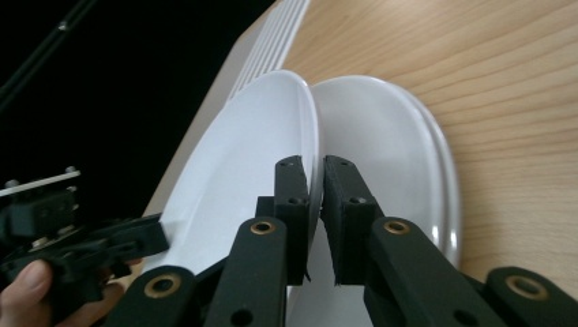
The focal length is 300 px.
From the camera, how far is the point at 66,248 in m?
0.234

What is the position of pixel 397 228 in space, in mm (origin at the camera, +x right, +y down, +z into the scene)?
(27, 16, 73)

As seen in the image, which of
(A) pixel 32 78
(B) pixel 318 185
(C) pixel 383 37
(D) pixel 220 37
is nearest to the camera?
(B) pixel 318 185

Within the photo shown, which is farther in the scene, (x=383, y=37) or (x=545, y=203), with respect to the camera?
(x=383, y=37)

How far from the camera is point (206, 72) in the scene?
1163 mm

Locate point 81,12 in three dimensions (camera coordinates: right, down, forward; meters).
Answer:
(-0.683, -0.501, 0.970)

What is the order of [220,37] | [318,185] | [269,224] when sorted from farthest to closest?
[220,37]
[318,185]
[269,224]

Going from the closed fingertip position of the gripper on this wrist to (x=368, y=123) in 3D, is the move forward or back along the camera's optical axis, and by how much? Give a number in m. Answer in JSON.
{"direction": "forward", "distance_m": 0.044}

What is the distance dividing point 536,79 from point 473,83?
0.024 m

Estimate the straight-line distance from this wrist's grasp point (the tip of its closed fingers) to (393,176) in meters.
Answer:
0.043

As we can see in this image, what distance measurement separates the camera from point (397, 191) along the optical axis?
0.418ft

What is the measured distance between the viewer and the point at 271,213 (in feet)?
0.284

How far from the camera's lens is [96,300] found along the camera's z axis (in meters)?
0.227

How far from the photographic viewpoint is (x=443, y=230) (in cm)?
10.3

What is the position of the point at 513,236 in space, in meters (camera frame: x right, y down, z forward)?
(0.072, 0.023, 0.094)

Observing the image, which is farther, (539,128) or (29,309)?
(29,309)

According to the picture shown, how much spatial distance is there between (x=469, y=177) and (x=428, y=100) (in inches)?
2.01

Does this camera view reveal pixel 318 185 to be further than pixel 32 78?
No

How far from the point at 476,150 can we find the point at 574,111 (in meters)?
0.031

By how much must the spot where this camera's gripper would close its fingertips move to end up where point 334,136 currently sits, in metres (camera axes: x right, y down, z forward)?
(0.018, -0.024, 0.061)

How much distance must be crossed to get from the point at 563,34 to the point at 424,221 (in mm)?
90

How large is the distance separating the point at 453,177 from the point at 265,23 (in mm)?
516

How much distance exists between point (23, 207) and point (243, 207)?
18.2 centimetres

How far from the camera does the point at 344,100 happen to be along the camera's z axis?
174 mm

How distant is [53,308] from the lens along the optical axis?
22.0cm

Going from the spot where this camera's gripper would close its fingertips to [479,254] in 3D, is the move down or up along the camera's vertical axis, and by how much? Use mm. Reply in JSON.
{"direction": "down", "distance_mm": 22}

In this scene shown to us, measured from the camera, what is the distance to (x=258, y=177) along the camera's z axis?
0.201 metres
